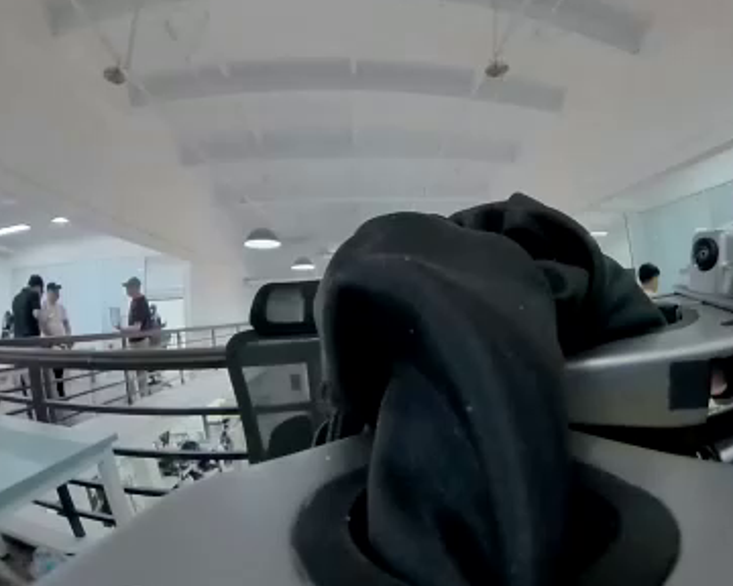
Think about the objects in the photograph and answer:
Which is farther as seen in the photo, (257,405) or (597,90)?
(597,90)

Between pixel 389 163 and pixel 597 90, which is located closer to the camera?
pixel 597 90

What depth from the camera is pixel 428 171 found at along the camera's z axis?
4.666 metres

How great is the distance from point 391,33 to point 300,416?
3.192 metres

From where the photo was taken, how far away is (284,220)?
606.1 cm

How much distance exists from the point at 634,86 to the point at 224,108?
4.849 meters

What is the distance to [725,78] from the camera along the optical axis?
1052 mm

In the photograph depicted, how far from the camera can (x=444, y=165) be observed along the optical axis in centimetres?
449.6

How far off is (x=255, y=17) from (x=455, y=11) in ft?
5.935

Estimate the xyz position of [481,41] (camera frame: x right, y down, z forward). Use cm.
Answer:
(96.5, -251.1, 231.7)

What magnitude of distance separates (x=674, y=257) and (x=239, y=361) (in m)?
5.129

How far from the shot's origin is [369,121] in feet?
12.383

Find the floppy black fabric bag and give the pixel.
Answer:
(450, 348)

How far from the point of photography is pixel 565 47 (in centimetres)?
205.7

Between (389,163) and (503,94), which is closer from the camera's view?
(503,94)

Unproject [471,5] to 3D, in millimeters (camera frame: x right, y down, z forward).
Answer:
(683, -2411, 1830)

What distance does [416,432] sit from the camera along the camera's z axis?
0.245 ft

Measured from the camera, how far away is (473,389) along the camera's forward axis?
0.222ft
